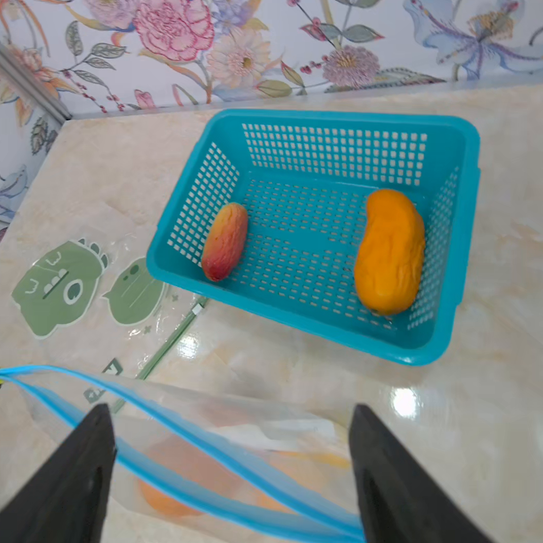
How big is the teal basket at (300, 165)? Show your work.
True size ~ 35.6 cm
Edge pixels: (187, 160), (468, 253)
Apparent size = sqrt((468 - 187)**2 + (253 - 160)**2) = 296 px
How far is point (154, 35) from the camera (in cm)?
61.1
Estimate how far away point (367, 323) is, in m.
0.413
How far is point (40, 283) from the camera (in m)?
0.662
